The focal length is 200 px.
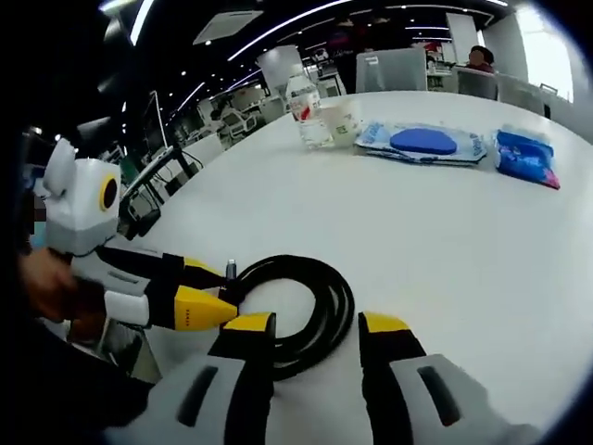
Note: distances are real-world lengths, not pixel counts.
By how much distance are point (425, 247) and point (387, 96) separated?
0.79m

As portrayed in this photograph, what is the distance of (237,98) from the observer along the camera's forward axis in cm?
455.5

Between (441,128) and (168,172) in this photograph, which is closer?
(441,128)

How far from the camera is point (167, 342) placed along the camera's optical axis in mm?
148

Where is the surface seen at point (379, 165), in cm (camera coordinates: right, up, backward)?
(9.7, 8.9, -26.6)

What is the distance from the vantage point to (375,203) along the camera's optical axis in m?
0.21

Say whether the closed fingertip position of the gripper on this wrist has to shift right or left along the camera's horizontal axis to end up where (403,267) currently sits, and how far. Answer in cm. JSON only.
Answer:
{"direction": "right", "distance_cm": 6.3}

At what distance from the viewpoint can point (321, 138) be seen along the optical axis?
0.36 meters

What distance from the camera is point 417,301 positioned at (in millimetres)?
123

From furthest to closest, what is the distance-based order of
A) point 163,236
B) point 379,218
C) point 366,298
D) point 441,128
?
point 163,236, point 441,128, point 379,218, point 366,298

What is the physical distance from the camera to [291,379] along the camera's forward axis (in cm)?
10.9

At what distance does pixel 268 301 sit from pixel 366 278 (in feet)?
0.29

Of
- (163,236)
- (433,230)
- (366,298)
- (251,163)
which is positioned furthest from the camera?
(251,163)

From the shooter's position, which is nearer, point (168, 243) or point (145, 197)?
point (168, 243)

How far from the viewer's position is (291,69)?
0.28 m

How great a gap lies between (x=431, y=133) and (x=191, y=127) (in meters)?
6.33

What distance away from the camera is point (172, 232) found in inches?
13.11

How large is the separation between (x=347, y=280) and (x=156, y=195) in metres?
1.65

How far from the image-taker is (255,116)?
3.49 m

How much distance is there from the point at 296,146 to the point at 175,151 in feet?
1.88

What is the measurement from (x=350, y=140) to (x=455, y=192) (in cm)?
20.8

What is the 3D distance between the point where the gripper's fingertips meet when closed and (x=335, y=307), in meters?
0.01

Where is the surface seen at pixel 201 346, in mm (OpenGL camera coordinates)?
(-109, -117, -141)

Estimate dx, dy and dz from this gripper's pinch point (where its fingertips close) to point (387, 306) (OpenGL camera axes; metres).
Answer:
(0.044, -0.005, -0.003)

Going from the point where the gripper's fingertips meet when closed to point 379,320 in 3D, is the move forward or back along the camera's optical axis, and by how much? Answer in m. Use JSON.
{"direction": "back", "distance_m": 0.035}

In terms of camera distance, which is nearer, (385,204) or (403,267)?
(403,267)

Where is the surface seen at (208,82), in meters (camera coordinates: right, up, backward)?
(-3.050, 4.214, -3.935)
